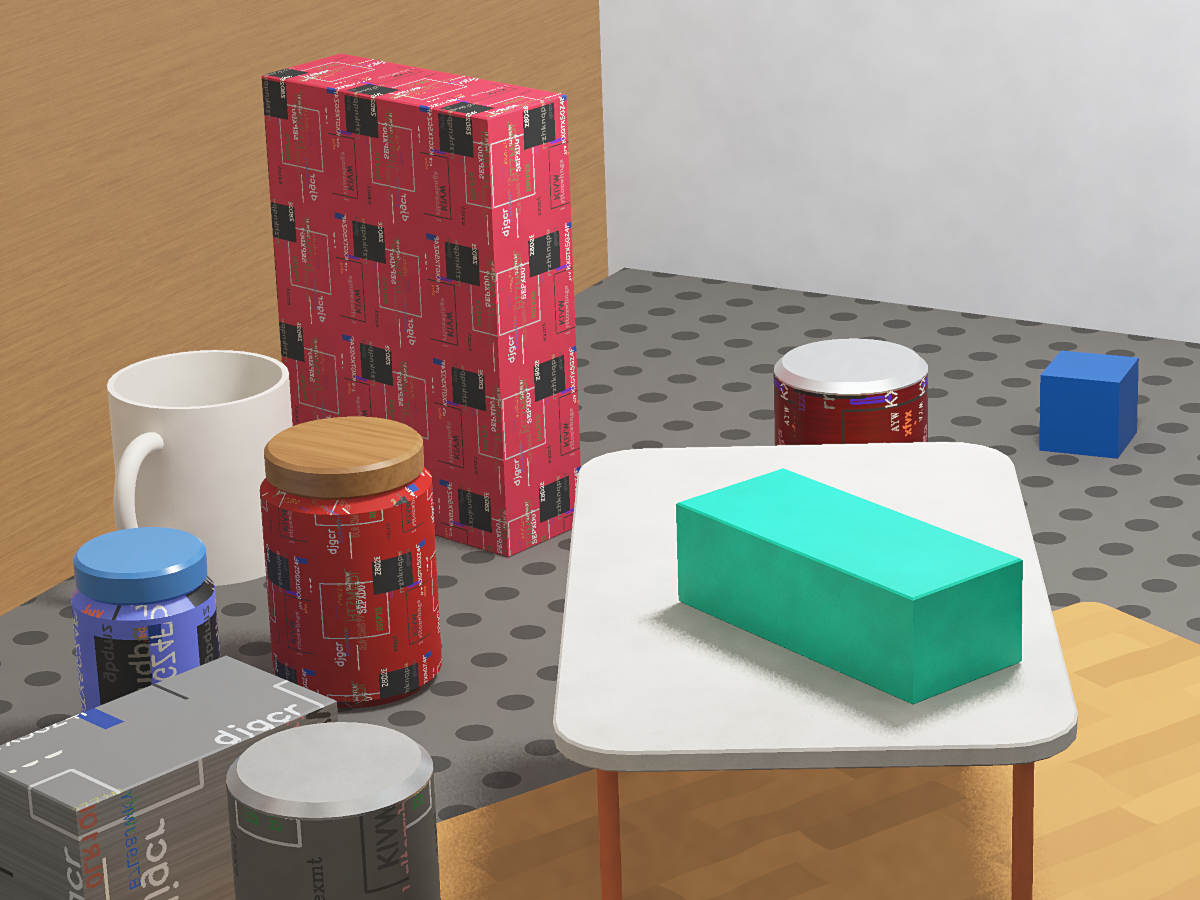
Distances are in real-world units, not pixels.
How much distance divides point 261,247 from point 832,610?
3573 millimetres

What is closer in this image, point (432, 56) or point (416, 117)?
point (416, 117)

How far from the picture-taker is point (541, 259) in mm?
1613

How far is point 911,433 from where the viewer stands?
1556 millimetres

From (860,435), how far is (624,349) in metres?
0.419

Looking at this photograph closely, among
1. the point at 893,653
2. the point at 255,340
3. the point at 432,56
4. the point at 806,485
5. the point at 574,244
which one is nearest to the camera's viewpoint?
the point at 893,653

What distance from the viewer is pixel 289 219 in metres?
1.679

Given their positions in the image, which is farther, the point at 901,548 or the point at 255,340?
the point at 255,340

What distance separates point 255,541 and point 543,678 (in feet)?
0.645

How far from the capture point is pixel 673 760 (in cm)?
111.0

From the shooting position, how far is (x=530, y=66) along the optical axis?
5650 mm

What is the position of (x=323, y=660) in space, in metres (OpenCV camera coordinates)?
(-0.124, 0.094, 1.465)

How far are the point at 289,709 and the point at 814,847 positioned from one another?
0.221 metres

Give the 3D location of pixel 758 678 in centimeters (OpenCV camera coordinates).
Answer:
(5.6, 8.1, 116.3)

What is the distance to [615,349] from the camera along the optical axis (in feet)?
6.385

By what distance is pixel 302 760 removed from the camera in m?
1.171

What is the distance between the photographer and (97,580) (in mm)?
1391

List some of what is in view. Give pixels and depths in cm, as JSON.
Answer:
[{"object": "jar", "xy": [351, 560], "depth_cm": 144.7}, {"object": "cube", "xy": [1088, 404], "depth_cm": 174.0}]
